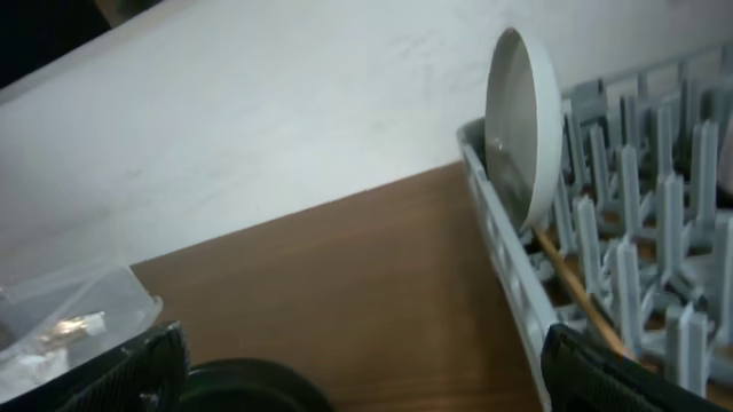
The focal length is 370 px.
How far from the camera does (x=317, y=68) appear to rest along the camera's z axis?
0.555 meters

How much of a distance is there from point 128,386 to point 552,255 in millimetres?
317

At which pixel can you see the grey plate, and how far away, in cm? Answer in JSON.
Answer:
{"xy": [521, 126], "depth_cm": 37.3}

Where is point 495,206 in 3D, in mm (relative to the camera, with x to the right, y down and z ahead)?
(96, 1, 270)

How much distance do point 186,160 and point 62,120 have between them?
21.9 centimetres

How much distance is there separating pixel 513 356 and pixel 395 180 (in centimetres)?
39.3

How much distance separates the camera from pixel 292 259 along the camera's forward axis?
538 millimetres

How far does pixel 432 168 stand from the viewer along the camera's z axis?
617 mm

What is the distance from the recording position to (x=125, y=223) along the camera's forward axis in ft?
2.398

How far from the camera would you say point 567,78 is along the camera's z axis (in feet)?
1.737

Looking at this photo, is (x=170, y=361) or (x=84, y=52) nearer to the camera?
(x=170, y=361)

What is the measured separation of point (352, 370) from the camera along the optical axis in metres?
0.325

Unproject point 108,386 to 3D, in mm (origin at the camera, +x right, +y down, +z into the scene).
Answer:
(-46, 33, 66)

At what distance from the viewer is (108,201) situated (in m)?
0.708

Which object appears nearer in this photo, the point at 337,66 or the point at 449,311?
the point at 449,311

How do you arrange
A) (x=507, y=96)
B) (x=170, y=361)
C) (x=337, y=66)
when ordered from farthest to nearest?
(x=337, y=66) → (x=507, y=96) → (x=170, y=361)

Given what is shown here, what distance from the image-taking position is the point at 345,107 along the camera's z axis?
1.903ft

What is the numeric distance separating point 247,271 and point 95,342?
20.1 cm
